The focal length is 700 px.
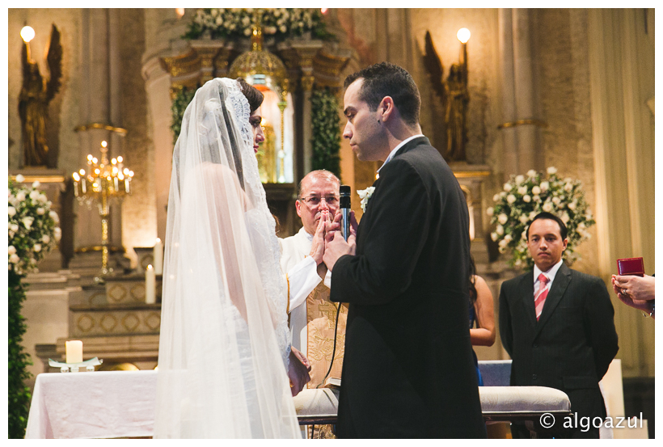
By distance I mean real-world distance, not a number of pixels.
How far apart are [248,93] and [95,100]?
26.2 ft

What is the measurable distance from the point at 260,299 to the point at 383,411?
0.70 m

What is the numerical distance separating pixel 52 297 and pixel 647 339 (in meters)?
8.11

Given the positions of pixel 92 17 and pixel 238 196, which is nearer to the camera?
pixel 238 196

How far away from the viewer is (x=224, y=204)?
2.71 meters

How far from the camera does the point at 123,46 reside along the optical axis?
10820mm

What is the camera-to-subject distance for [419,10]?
10.8 meters

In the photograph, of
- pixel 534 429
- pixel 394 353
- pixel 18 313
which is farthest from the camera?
pixel 18 313

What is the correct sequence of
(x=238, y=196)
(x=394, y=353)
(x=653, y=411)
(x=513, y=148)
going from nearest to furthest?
(x=394, y=353)
(x=238, y=196)
(x=653, y=411)
(x=513, y=148)

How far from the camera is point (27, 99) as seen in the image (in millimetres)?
10125

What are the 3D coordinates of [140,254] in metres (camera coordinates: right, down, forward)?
(-2.45, 0.39, 8.96)

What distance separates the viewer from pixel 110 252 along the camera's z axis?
10047 millimetres

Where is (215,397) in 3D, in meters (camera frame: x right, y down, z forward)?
(-0.43, 0.65, 2.62)

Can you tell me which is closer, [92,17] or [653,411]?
[653,411]

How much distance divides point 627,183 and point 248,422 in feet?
27.1

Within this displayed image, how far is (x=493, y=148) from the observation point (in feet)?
34.2

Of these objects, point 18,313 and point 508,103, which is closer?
point 18,313

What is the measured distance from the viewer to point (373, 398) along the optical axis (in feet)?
7.48

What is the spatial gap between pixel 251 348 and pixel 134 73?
29.6ft

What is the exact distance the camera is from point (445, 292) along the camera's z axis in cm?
234

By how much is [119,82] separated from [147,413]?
7.34 m

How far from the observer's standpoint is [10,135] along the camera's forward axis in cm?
1042

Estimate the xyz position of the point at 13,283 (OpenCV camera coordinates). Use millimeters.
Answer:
(-2957, 556, 6512)
